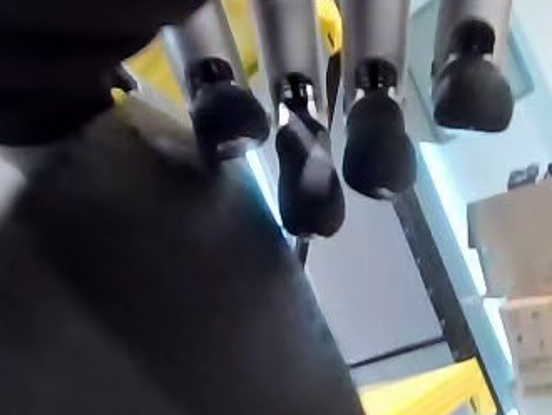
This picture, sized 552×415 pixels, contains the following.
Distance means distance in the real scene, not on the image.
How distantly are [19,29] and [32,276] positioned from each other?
4.1 centimetres

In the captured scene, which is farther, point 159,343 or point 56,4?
point 159,343

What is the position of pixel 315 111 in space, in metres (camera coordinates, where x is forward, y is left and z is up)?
(0.142, -0.010, 0.025)

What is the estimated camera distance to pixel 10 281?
0.09 meters

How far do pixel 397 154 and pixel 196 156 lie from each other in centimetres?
5.0

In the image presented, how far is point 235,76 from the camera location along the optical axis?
138 mm

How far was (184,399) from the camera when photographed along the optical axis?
0.09 metres

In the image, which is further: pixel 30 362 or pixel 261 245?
pixel 261 245

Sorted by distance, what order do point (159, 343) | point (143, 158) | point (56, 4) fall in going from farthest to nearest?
point (143, 158)
point (159, 343)
point (56, 4)

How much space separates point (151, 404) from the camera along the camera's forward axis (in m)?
0.08

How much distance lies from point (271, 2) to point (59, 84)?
0.07 metres

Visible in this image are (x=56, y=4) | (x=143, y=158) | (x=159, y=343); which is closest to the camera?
(x=56, y=4)

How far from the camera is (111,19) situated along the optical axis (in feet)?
0.23

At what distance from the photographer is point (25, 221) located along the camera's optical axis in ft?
0.31

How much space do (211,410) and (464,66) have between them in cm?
9.7

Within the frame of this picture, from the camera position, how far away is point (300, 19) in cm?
13.4

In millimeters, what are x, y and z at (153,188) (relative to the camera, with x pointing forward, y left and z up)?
(113, 25, 4)

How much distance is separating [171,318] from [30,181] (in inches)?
1.38

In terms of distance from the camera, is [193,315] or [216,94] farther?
[216,94]

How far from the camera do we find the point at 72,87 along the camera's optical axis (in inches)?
3.07

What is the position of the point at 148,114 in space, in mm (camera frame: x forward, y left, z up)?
(128, 29, 21)

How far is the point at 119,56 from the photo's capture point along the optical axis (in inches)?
3.04

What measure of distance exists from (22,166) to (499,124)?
105 mm
